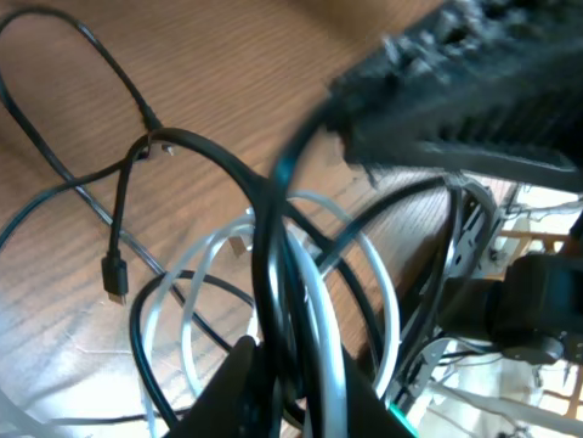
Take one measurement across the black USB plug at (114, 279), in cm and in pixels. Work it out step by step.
Physical span ≈ 3.1 cm
Edges: (114, 252), (114, 301)
Apparent span = 301 - 252 = 49 px
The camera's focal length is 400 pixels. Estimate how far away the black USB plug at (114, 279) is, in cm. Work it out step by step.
Depth = focal length * physical span / apparent span = 400 * 3.1 / 49 = 25.3 cm
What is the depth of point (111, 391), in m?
0.243
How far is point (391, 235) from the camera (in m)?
0.431
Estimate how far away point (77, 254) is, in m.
0.237
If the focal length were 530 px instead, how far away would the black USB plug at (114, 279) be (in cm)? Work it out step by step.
Depth = focal length * physical span / apparent span = 530 * 3.1 / 49 = 33.5 cm
